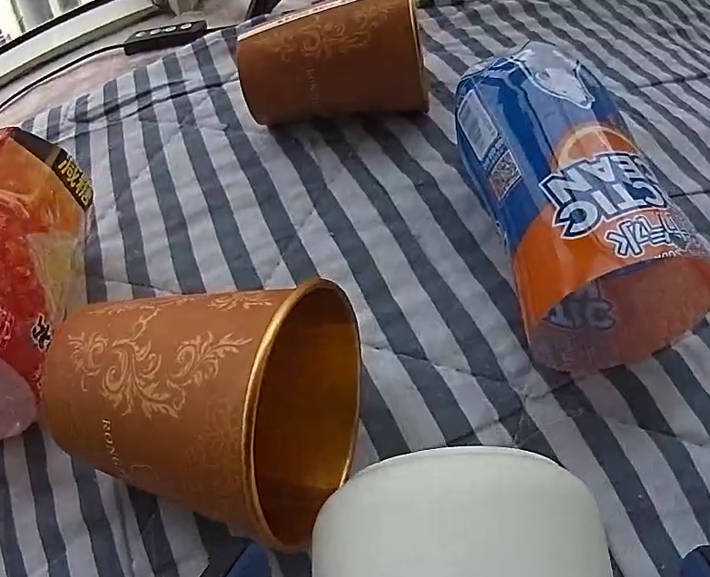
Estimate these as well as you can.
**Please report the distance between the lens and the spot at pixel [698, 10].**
~35.3 cm.

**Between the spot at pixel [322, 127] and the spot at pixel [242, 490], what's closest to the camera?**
The spot at pixel [242, 490].

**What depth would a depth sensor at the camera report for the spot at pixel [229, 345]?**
~12.2 cm.

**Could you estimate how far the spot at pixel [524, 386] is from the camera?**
~17.9 cm.

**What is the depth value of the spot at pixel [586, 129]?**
~16.7 cm.

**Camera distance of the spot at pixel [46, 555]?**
~16.0 cm.

